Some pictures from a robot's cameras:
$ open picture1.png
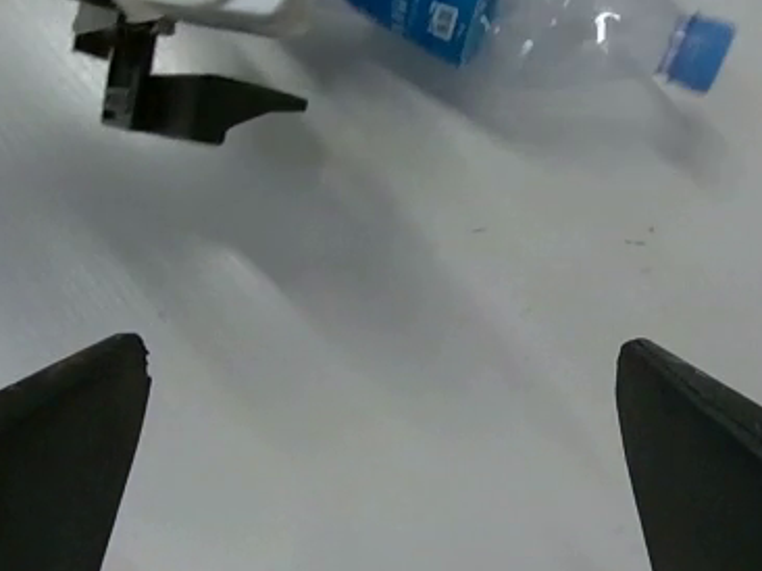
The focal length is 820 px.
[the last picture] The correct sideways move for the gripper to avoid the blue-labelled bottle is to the left.
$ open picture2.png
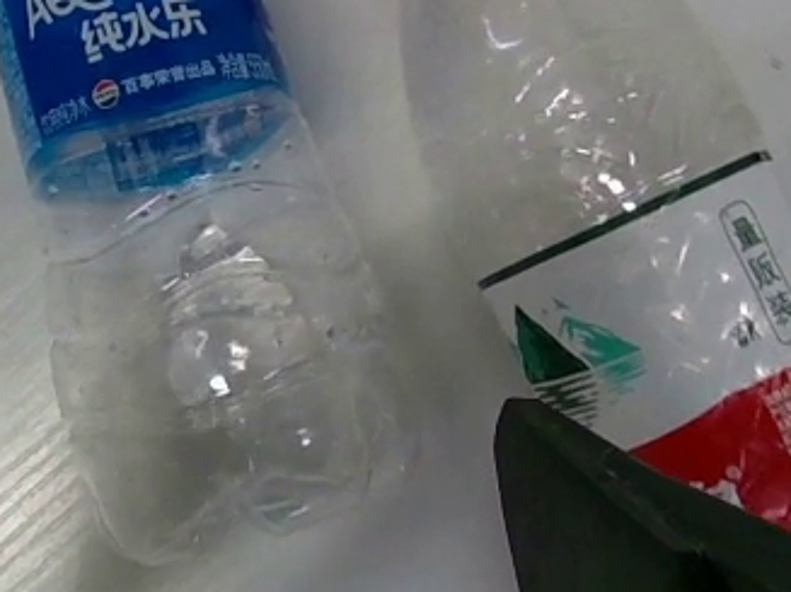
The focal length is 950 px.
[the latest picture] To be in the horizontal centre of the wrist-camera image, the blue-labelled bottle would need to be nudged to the right.
